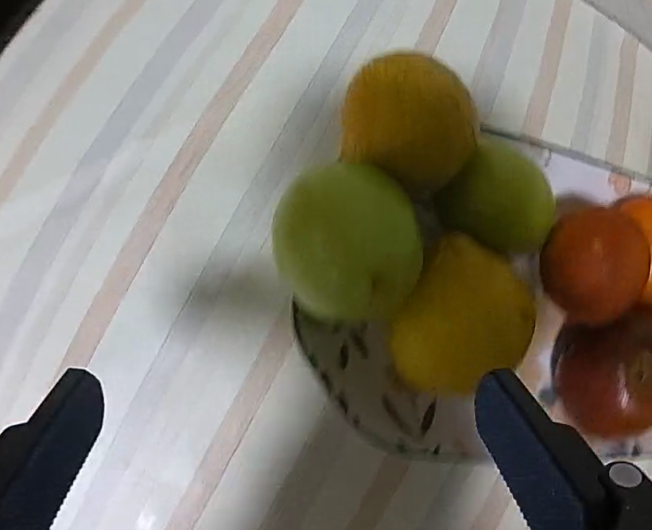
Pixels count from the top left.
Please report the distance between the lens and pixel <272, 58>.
244 mm

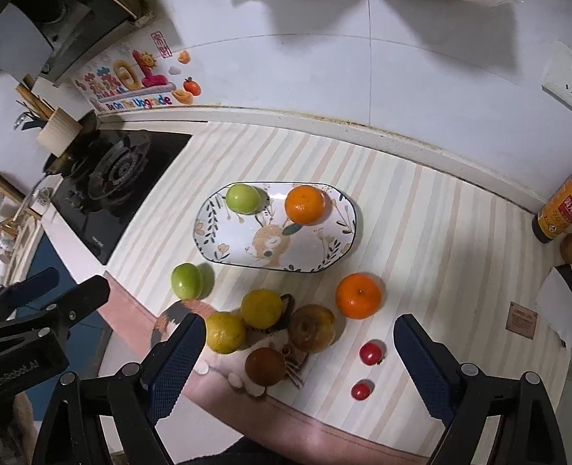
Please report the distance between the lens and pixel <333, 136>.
486 mm

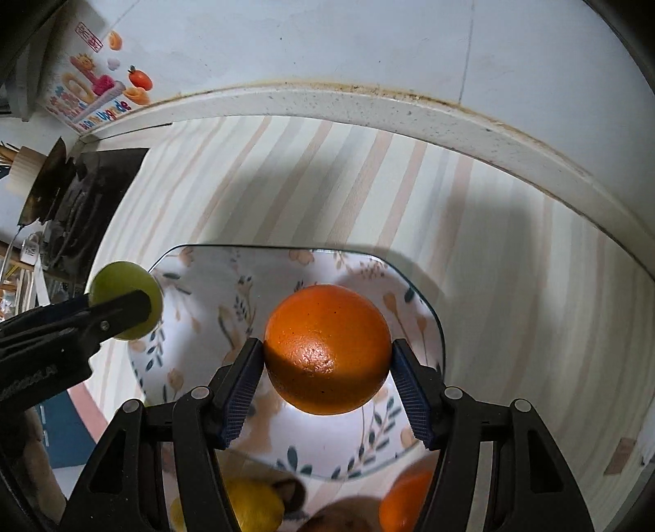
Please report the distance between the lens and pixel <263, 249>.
177 mm

